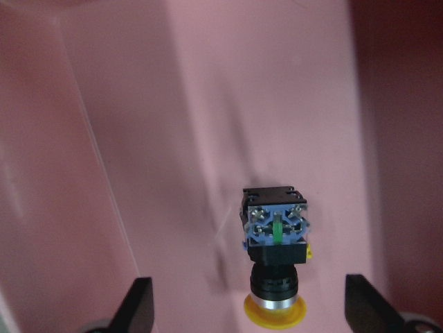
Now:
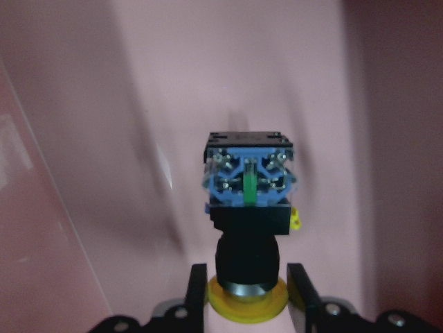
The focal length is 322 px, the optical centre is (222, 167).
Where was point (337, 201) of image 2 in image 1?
[337, 237]
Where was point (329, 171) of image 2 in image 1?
[331, 214]
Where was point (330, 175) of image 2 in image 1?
[332, 217]
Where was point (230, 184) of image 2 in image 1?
[263, 229]
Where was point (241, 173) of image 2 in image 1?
[271, 222]
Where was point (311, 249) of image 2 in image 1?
[318, 275]
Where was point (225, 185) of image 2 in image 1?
[260, 230]
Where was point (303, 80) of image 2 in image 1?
[312, 148]
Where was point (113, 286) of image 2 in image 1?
[159, 307]
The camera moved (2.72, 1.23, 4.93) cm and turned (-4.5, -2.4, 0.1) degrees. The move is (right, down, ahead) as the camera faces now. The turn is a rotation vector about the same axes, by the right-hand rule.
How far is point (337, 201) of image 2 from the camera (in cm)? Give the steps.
In image 1: (337, 237)
Lens distortion: small
With the camera's turn undone = (337, 237) rotated by (4.5, 2.4, -0.1) degrees = (351, 212)
Disparity in x = 351 - 337 = 14 px
Pixels from centre = 351 - 222 = 129 px
Depth = (focal length * move right - pixels from centre * move ahead) / disparity = (322 * 2.72 - 129 * 4.93) / 14 = (875.84 - 635.97) / 14 = 239.87 / 14 = 17.1 cm
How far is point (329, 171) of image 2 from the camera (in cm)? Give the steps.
In image 1: (331, 214)
Lens distortion: small
With the camera's turn undone = (331, 214) rotated by (4.5, 2.4, -0.1) degrees = (345, 189)
Disparity in y = 189 - 171 = 18 px
Pixels from centre = 189 - 167 = 22 px
Depth = (focal length * move down - pixels from centre * move ahead) / disparity = (322 * 1.23 - 22 * 4.93) / 18 = (396.06 - 108.46) / 18 = 287.6 / 18 = 16.0 cm
